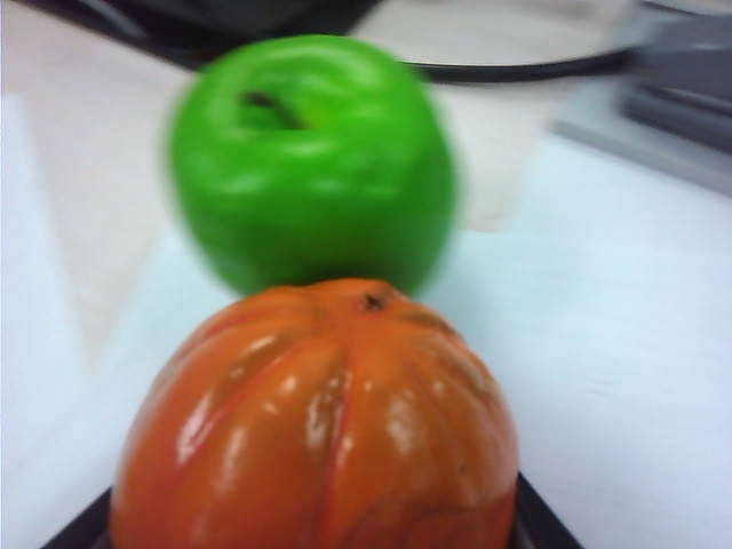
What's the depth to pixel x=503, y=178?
Around 7.8 inches
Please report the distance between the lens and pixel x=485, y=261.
Around 7.1 inches
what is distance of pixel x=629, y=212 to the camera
Around 7.2 inches
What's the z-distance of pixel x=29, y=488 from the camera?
Around 6.3 inches
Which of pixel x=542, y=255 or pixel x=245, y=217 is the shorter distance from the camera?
Pixel x=245, y=217
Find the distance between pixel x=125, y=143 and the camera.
Around 9.5 inches
